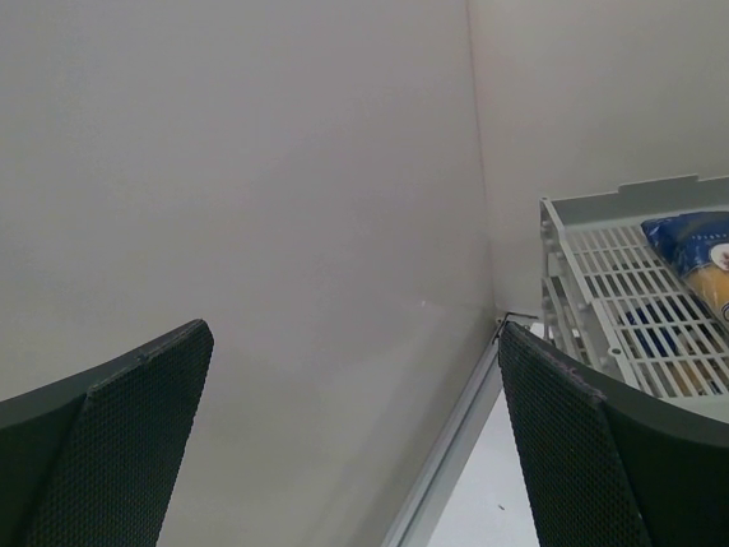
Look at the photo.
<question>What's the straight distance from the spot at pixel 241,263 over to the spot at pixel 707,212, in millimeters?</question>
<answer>~453 mm</answer>
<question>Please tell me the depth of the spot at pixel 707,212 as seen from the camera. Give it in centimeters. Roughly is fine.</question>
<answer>~49 cm</answer>
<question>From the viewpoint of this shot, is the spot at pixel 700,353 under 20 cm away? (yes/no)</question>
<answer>no</answer>
